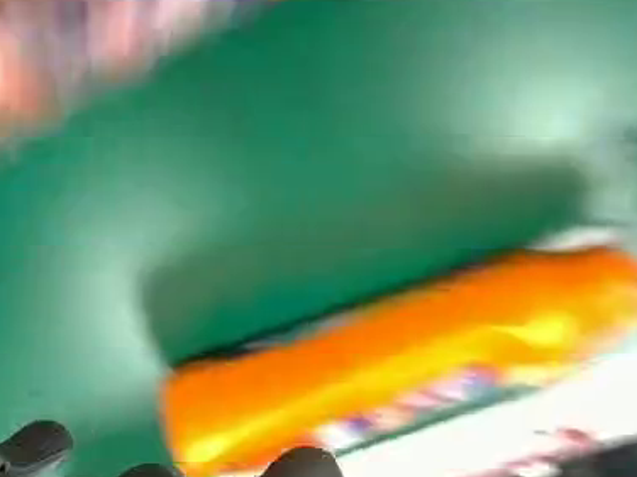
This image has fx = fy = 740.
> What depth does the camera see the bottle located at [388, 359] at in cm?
42.3 centimeters.
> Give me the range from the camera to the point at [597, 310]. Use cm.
43.7 centimeters.
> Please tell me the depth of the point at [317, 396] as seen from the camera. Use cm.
41.7 centimeters.
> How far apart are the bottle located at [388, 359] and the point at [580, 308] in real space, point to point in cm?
10.6 centimeters.
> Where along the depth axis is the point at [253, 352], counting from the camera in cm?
43.1 centimeters.
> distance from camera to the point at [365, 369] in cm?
42.1 centimeters.
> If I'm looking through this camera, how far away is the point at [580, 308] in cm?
43.4 centimeters.
